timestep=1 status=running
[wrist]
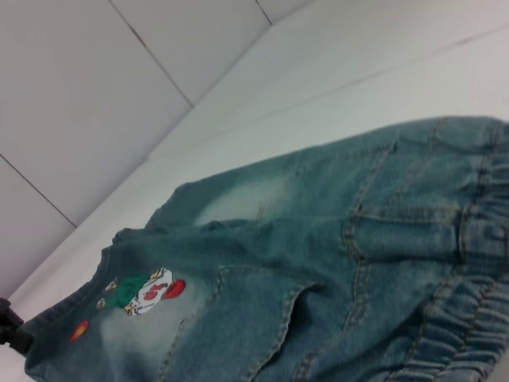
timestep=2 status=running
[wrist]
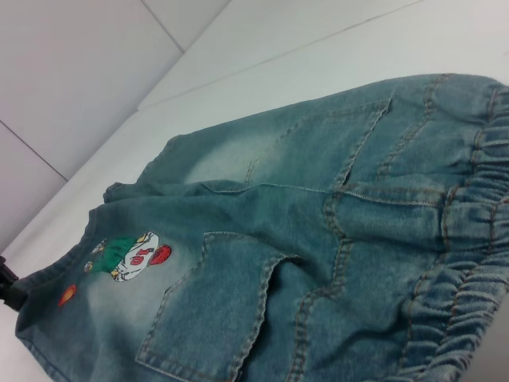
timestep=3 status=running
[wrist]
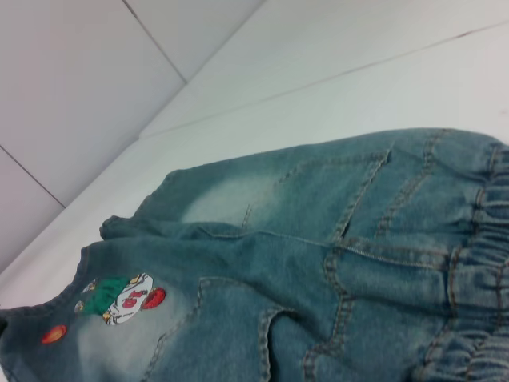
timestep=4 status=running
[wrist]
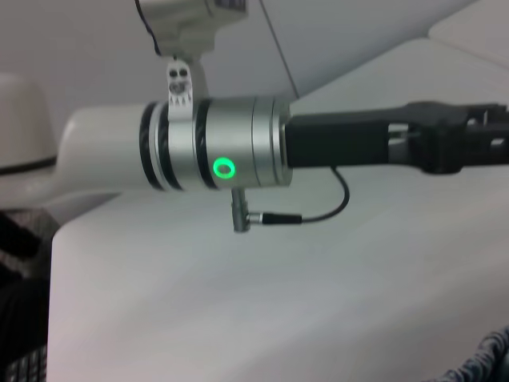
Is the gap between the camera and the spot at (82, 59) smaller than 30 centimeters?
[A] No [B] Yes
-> A
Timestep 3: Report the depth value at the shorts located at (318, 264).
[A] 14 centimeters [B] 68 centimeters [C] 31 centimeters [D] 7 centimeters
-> C
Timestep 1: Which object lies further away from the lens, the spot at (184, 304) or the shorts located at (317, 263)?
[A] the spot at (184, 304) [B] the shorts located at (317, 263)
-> A
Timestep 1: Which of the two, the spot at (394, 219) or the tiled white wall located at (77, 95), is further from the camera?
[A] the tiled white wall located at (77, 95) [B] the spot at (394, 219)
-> A
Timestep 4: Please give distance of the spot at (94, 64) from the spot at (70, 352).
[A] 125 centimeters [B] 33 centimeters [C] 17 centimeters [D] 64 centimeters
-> B
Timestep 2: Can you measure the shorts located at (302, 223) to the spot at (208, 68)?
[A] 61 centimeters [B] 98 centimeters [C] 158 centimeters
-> A
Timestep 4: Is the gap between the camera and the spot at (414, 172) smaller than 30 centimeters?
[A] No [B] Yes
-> A
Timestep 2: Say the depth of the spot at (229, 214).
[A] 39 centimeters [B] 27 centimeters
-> A
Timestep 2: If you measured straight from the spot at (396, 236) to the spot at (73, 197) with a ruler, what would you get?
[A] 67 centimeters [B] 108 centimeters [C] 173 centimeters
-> A
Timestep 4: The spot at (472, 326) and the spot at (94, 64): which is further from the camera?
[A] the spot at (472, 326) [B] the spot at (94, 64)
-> B
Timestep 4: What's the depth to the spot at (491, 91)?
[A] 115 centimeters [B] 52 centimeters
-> B
